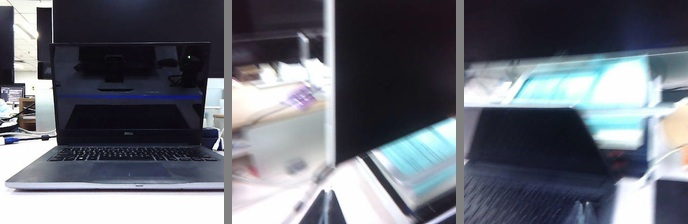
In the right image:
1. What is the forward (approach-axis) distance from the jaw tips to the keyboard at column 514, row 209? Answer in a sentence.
For the fingertips to be even with the keyboard at column 514, row 209, the arm must advance 17.2 cm.
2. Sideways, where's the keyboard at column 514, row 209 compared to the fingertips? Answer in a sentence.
The left-right offset of the keyboard at column 514, row 209 with respect to the end effector is 14.3 cm left.
